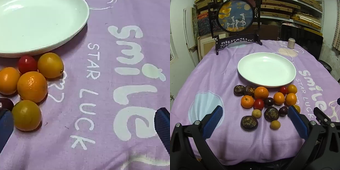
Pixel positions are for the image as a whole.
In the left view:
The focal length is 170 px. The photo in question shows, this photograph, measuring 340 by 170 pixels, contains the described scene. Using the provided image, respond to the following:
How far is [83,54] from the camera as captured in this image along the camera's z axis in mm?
281

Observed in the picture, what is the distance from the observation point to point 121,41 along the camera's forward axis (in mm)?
307

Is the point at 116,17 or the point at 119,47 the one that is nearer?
the point at 119,47

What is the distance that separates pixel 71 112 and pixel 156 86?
0.435ft

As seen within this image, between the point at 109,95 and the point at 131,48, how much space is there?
0.113 m

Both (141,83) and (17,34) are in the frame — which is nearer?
(141,83)

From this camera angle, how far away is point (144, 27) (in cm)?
33.9

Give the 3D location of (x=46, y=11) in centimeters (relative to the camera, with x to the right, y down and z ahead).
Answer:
(-8.8, -16.2, 34.6)

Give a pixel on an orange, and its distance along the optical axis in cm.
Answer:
[26, 115], 17.5 cm

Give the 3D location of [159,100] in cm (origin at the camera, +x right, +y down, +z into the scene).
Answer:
(10.7, 2.4, 22.9)

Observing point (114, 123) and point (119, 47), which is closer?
point (114, 123)

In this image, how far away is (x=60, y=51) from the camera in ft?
0.925

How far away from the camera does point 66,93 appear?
0.759 feet

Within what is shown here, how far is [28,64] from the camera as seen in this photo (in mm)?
225

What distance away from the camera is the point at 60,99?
226 mm

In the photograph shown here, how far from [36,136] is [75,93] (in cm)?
7.9

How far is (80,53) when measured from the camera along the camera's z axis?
0.282 metres

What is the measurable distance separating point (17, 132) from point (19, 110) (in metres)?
0.034
